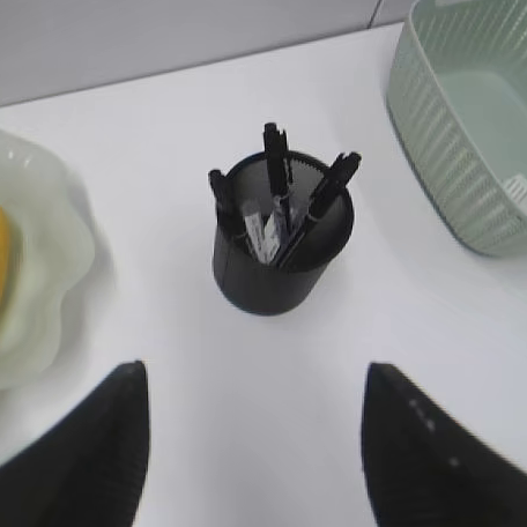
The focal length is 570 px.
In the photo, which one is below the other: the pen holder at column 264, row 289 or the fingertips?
the fingertips
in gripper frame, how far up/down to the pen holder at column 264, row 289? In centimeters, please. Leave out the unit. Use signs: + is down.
7.2
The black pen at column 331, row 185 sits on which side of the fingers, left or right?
right
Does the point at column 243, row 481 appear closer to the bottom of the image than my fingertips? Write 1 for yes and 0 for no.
1
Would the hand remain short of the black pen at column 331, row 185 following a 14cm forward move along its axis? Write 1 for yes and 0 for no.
1
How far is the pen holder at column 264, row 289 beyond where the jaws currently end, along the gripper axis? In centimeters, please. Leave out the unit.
22.1
